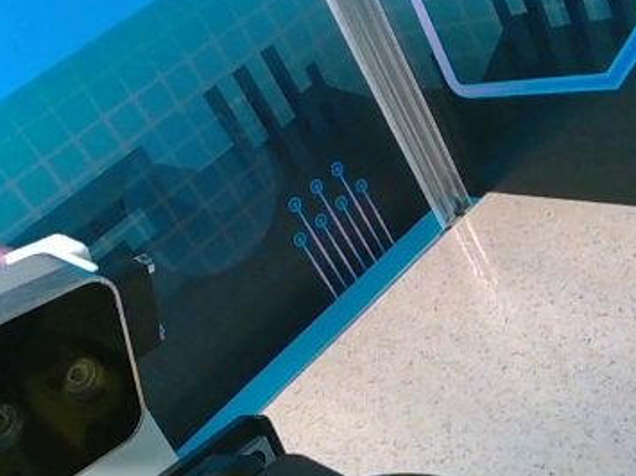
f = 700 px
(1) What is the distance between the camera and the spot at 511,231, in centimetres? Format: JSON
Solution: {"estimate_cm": 81.6}
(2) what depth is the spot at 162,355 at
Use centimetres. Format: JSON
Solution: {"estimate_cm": 77.5}
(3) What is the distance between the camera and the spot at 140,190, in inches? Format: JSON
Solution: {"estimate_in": 29.3}
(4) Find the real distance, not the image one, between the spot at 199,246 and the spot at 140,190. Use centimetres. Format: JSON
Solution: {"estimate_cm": 9.2}
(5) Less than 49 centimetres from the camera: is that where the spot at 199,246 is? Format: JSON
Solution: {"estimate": false}
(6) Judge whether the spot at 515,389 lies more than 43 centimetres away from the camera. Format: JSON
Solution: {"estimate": true}
